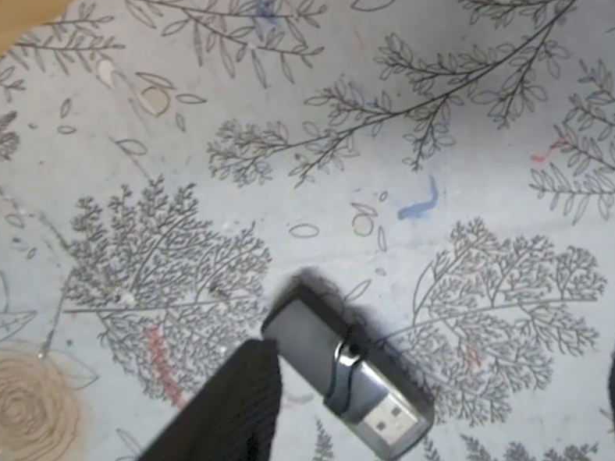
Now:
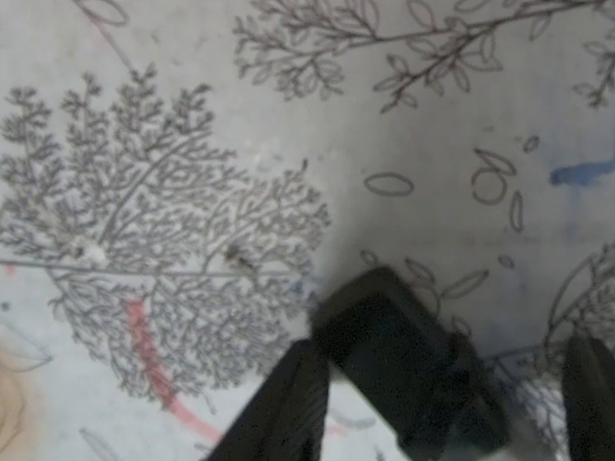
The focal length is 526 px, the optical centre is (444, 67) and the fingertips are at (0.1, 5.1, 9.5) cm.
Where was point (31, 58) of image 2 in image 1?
[91, 179]
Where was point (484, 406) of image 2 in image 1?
[372, 368]
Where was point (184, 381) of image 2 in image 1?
[186, 382]
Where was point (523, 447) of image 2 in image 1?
[405, 395]
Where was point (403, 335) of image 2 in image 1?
[317, 327]
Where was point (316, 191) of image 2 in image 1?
[261, 240]
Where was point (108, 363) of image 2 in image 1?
[135, 376]
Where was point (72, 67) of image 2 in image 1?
[114, 182]
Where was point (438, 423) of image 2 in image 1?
[344, 384]
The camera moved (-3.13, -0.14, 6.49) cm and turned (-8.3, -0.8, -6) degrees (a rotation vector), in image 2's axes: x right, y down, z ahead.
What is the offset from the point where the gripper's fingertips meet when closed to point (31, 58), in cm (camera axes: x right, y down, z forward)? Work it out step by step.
In image 1: (91, 179)
Lens distortion: small
With the camera's turn undone = (91, 179) rotated by (8.3, 0.8, 6) degrees = (101, 65)
Parallax in x = 101 - 31 = 70 px
Pixels from centre = 101 - 444 = -343 px
Depth = (focal length × move right - pixels from centre × move ahead) / parallax = (526 × (-3.13) - (-343) × 6.49) / 70 = (-1646.38 - (-2226.07)) / 70 = 579.69 / 70 = 8.3 cm
Right of the camera = (x - centre x) × depth / focal length = (31 - 444) × 8.3 / 526 = -6.5 cm
Down from the camera = (y - centre y) × depth / focal length = (58 - 67) × 8.3 / 526 = -0.1 cm
From the fingertips = (right, down, depth) - fingertips = (-6.5, -0.1, 8.3) - (0.1, 5.1, 9.5) = (-6.6, -5.2, -1.2) cm
Between the fingers? no
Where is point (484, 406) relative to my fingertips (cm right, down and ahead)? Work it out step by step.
In image 1: (372, 368)
Lens distortion: small
With the camera's turn undone = (372, 368) rotated by (8.3, 0.8, 6) degrees = (359, 266)
Parallax in y = 266 - 406 = -140 px
Pixels from centre = 266 - 67 = 199 px
Depth = (focal length × move down - pixels from centre × move ahead) / parallax = (526 × (-0.14) - 199 × 6.49) / (-140) = (-73.64 - 1291.51) / (-140) = -1365.15 / (-140) = 9.8 cm
Right of the camera ≈ 0.7 cm
Down from the camera ≈ 5.9 cm
From the fingertips = (right, down, depth) - fingertips = (0.7, 5.9, 9.8) - (0.1, 5.1, 9.5) = (0.6, 0.8, 0.3) cm
Between the fingers? yes
